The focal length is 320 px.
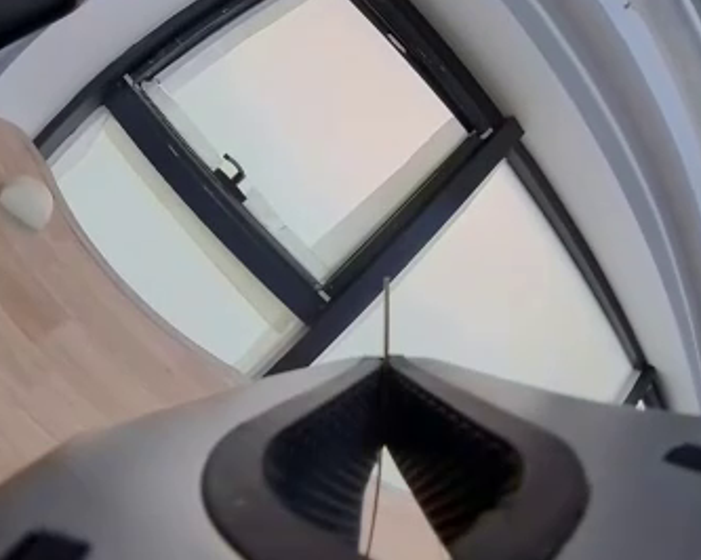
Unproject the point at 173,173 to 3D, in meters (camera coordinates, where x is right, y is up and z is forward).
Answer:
(-0.457, 0.252, 0.727)

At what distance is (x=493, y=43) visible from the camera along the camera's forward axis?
68.3 cm

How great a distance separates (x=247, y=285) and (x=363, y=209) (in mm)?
390

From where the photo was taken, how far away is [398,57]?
0.830 metres

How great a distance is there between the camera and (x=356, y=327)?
3.179ft

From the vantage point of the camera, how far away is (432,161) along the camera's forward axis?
926 mm

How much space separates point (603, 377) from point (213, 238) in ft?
5.939

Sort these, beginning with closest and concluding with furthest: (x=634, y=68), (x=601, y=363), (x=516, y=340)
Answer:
(x=634, y=68), (x=516, y=340), (x=601, y=363)

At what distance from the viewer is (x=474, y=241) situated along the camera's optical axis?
1020mm

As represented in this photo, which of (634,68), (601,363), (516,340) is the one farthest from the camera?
(601,363)

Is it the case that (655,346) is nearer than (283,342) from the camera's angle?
No

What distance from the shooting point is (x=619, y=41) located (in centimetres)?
55.1

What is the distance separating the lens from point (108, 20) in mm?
448

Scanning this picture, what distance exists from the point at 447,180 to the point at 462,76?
0.359 meters

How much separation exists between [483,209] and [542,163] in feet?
0.931

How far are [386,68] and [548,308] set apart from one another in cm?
109.3

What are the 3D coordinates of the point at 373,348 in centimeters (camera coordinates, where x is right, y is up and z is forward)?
(6.9, -21.2, 99.2)

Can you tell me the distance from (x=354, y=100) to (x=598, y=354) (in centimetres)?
156.9

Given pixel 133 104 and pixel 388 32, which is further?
pixel 388 32

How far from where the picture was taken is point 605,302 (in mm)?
1193

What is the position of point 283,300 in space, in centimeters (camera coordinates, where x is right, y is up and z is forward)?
(-17.9, -5.5, 85.4)

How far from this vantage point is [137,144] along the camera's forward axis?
690 mm
